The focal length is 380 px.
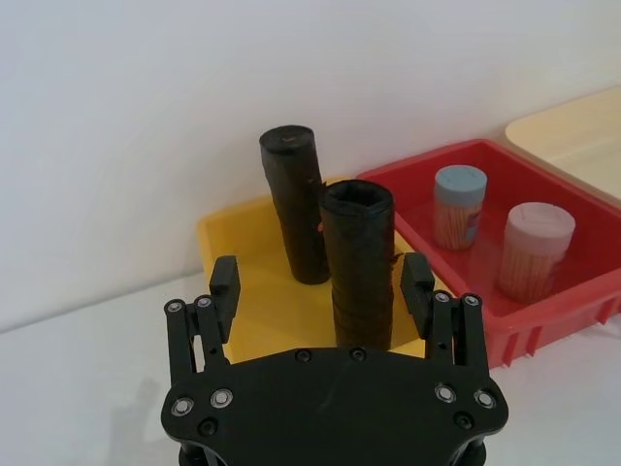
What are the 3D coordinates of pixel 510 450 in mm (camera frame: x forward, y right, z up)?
(269, 143, -154)

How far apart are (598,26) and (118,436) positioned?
68.5 cm

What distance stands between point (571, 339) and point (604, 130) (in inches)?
14.56

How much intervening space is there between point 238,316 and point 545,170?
0.36 m

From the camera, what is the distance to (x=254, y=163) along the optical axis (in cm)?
39.2

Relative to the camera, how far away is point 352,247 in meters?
0.24

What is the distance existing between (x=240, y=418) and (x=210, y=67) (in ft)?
1.01

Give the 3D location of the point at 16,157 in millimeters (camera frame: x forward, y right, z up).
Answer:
(306, -237, 62)

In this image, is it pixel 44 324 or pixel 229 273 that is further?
pixel 44 324

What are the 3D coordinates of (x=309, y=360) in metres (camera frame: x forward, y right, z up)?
(0.114, 0.000, -0.038)

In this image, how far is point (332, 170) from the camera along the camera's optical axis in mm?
434

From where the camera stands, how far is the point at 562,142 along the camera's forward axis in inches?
20.51

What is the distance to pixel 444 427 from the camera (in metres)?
0.09

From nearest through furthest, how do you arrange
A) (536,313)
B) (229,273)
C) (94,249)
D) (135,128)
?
(229,273)
(536,313)
(135,128)
(94,249)

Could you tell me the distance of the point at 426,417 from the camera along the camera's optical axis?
96 mm

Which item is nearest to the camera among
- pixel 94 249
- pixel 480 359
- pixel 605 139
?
pixel 480 359

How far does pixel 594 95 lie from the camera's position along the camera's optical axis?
509 mm

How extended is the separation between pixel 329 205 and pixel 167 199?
0.21 meters

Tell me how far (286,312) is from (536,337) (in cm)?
22.2

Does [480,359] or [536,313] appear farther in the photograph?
[536,313]

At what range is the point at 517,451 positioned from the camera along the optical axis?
268 millimetres

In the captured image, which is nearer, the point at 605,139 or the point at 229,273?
the point at 229,273

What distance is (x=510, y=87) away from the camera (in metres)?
0.47
